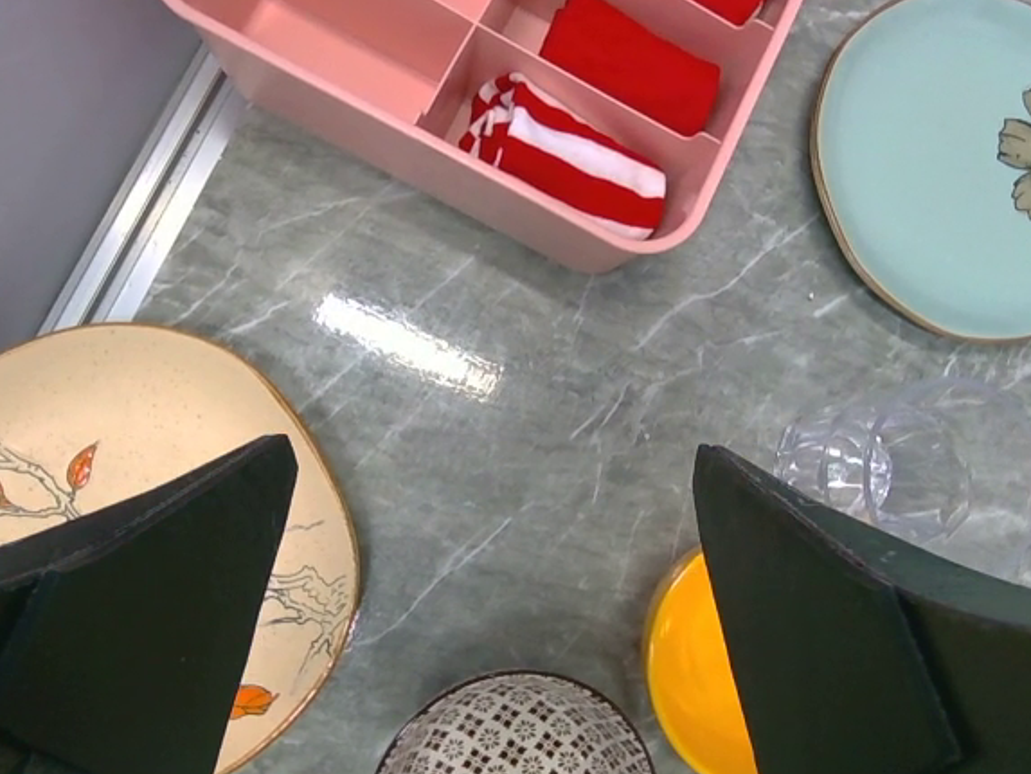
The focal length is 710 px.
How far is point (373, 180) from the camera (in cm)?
34.9
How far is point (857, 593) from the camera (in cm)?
7.8
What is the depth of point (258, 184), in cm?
34.1
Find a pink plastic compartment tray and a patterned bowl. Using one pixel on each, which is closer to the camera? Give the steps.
Pink plastic compartment tray: at (367, 40), depth ≈ 34.4 cm
Patterned bowl: at (504, 720), depth ≈ 29.3 cm
Compare the depths: 29.3 < 34.4
Closer to the camera: patterned bowl
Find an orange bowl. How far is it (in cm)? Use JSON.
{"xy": [688, 661], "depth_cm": 31.7}
